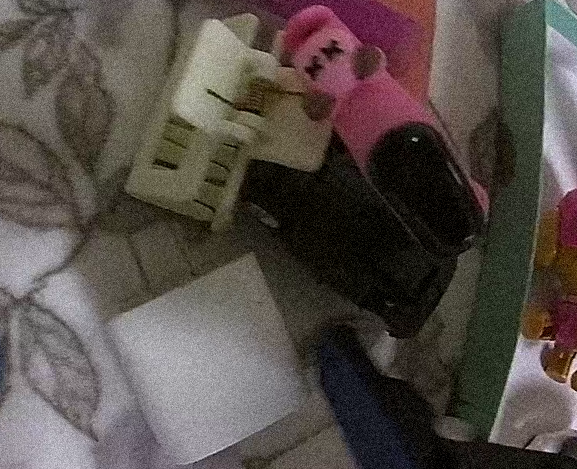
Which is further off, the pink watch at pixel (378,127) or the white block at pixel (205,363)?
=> the white block
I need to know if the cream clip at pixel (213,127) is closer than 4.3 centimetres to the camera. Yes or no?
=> no
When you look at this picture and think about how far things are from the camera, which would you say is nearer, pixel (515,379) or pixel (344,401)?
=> pixel (344,401)
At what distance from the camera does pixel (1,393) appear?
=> 11.2 centimetres
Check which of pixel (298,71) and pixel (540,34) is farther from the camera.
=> pixel (540,34)
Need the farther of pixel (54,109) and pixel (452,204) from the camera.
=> pixel (54,109)
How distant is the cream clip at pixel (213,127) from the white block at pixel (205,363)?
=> 5.3 centimetres
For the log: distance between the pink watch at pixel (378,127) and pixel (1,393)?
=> 11.6 centimetres
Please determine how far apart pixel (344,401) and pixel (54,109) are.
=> 10.8 centimetres
